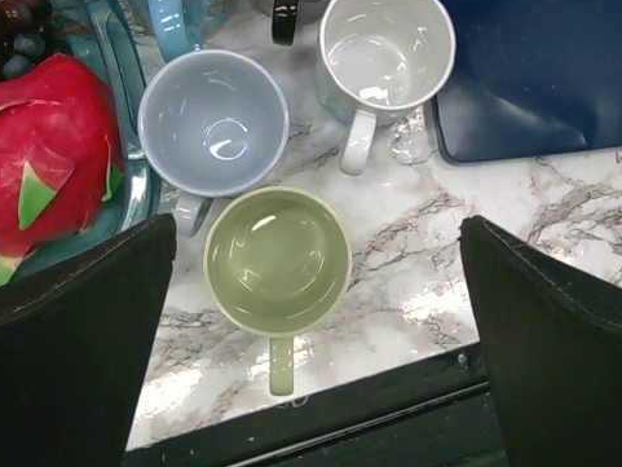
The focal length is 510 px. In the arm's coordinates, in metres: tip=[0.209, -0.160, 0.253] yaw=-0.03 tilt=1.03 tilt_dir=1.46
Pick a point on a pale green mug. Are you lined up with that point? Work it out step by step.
Pale green mug: at (278, 254)
Where the gripper would land if lowered straight down: (289, 234)
Gap right in the image ≈ -0.008 m
Gap up in the image ≈ -0.014 m
Image right, in the arm's axes = (cos(yaw), sin(yaw)) = (cos(-0.03), sin(-0.03)) = (1.000, -0.030)
Image up, in the arm's axes = (-sin(yaw), cos(yaw)) = (0.030, 1.000)
Move = gap right * image right + gap up * image up = -0.008 * (1.000, -0.030) + (-0.014) * (0.030, 1.000) = (-0.008, -0.014) m
Goal = tip + move = (0.209, -0.160) + (-0.008, -0.014) = (0.201, -0.174) m
Distance to move = sqrt((-0.008)^2 + (-0.014)^2) = 0.016 m
Lined up (within 0.02 m)? 0.016 < 0.02, so yes
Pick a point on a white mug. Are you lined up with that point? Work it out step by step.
White mug: at (388, 35)
Where the gripper would land if lowered straight down: (289, 234)
Gap right in the image ≈ 0.075 m
Gap up in the image ≈ 0.152 m
Image right, in the arm's axes = (cos(yaw), sin(yaw)) = (cos(-0.03), sin(-0.03)) = (1.000, -0.030)
Image up, in the arm's axes = (-sin(yaw), cos(yaw)) = (0.030, 1.000)
Move = gap right * image right + gap up * image up = 0.075 * (1.000, -0.030) + 0.152 * (0.030, 1.000) = (0.080, 0.150) m
Goal = tip + move = (0.209, -0.160) + (0.080, 0.150) = (0.289, -0.010) m
Distance to move = sqrt(0.080^2 + 0.150^2) = 0.170 m
Lined up (within 0.02 m)? 0.170 >= 0.02, so no
